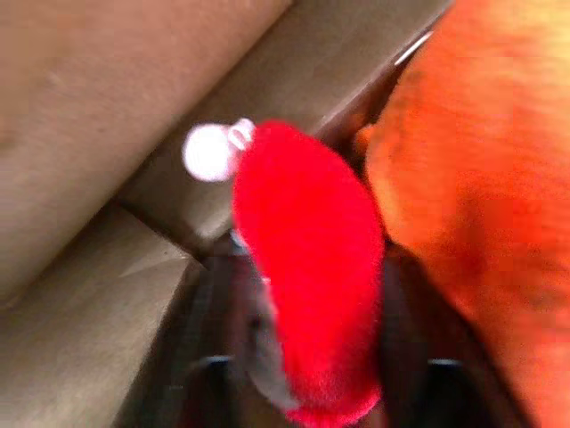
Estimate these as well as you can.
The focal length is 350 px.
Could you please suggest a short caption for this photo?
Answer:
Fuzzy red item beside a fuzzy orange one
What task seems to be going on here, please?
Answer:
Picking up or placing a soft, fuzzy item
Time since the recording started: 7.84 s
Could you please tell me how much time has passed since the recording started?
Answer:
7.84 s
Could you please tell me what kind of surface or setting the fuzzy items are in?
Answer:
A plain brown surface, possibly a cardboard box
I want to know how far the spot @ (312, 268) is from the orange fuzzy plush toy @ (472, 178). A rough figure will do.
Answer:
0.04 metres
